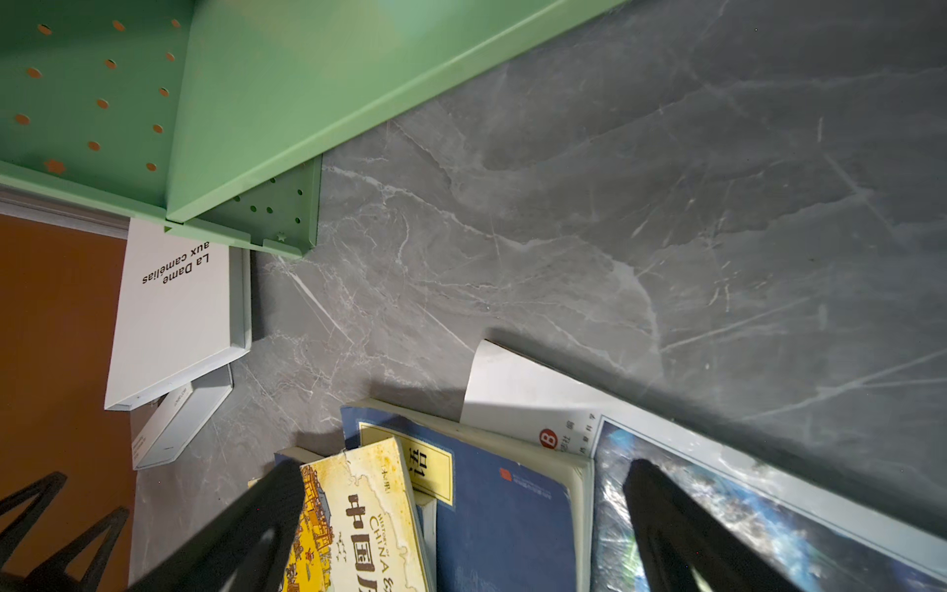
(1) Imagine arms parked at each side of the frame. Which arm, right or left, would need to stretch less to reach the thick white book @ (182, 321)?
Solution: left
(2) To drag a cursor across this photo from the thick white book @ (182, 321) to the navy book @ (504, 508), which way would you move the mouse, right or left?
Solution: right
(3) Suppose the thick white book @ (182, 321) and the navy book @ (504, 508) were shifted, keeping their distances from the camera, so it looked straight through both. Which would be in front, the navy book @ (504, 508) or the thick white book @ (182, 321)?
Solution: the navy book
